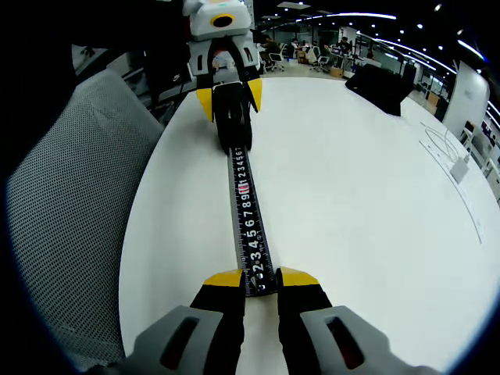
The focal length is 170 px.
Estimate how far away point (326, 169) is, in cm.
19.2
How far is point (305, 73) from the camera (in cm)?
337.6
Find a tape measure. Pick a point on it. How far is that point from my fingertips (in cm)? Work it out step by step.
Where the fingertips would meet: pixel (261, 267), depth ≈ 12.5 cm
Tape measure: pixel (255, 263), depth ≈ 12.1 cm
Forward = object depth - fingertip depth = 12.1 - 12.5 = -0.4 cm
Right of the fingertips ≈ -0.5 cm
Down from the fingertips ≈ -0.6 cm
Straight-line distance = √(forward² + right² + down²) = √((-0.4)² + (-0.5)² + (-0.6)²) = 0.9 cm
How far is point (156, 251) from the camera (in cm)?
13.8
